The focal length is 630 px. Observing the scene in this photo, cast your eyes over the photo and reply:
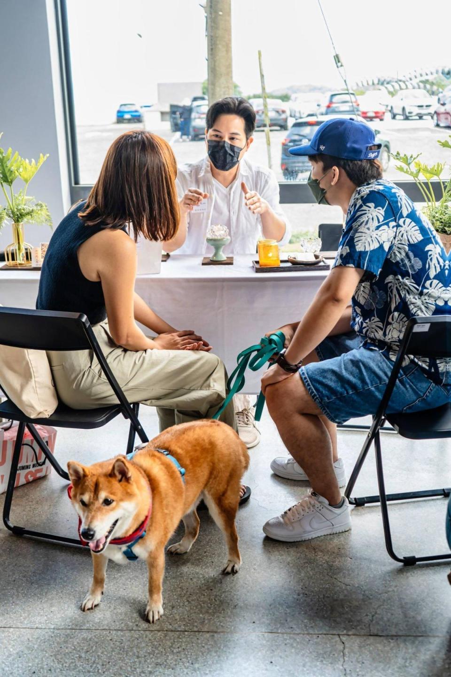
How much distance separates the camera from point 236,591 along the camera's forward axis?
6.17ft

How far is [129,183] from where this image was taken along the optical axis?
2.03 metres

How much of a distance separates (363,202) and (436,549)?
1.16 metres

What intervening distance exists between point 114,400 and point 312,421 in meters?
0.66

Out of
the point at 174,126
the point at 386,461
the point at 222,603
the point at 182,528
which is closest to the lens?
the point at 222,603

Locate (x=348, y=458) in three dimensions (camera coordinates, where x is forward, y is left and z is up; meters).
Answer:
(2.72, -0.53, -0.52)

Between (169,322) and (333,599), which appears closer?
(333,599)

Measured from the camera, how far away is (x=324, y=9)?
15.0 ft

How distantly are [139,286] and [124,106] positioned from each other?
2949 millimetres

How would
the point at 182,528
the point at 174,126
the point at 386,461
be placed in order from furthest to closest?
the point at 174,126 → the point at 386,461 → the point at 182,528

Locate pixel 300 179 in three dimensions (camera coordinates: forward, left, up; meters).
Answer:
(4.78, -0.58, 1.21)

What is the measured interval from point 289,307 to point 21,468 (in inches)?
48.8

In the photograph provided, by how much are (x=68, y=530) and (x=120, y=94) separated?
3.71 meters

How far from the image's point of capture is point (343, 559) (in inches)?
80.0

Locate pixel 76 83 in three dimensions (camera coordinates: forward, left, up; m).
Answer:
(4.77, 1.13, 1.94)

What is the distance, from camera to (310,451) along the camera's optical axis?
80.0 inches

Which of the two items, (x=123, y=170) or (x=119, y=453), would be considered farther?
(x=119, y=453)

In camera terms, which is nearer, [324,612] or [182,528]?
[324,612]

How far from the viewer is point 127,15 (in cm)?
472

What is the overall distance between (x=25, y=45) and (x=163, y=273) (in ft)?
9.11

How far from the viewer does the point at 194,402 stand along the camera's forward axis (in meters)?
2.16

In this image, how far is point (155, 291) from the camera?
249 centimetres

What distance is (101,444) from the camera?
2.85 meters
